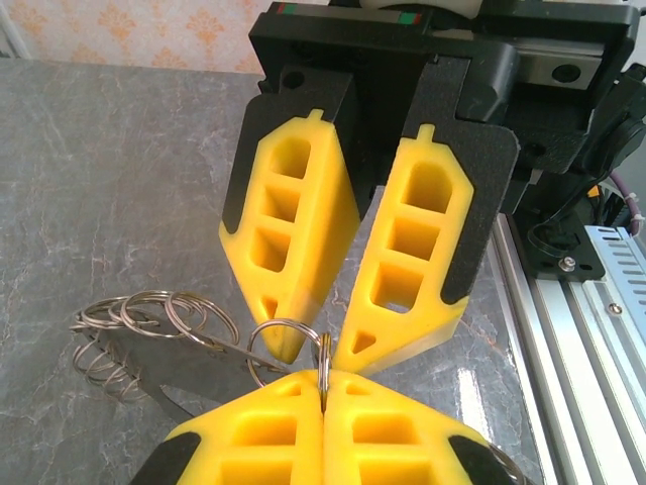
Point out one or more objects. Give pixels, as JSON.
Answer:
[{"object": "keyring", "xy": [325, 354]}]

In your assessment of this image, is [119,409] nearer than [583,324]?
Yes

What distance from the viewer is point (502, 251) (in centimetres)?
37.9

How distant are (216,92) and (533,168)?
0.514 m

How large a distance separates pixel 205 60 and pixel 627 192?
2.046 feet

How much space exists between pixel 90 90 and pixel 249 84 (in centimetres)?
22.1

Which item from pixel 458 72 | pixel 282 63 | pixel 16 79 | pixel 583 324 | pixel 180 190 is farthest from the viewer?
pixel 16 79

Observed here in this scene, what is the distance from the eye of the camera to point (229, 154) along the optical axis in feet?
1.522

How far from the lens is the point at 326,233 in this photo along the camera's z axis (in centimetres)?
11.6

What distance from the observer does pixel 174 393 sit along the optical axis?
282 millimetres

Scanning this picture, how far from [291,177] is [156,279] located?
0.918 ft

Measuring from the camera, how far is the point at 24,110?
1.678ft

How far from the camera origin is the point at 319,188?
10.3 centimetres

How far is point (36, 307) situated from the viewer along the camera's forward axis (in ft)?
1.065

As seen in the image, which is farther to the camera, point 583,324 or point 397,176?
point 583,324

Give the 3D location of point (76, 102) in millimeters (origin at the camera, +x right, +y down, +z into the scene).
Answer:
(-325, -189, 528)

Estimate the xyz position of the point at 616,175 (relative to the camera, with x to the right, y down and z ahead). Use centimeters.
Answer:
(33.5, -7.6, 44.1)

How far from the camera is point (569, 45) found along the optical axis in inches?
3.78
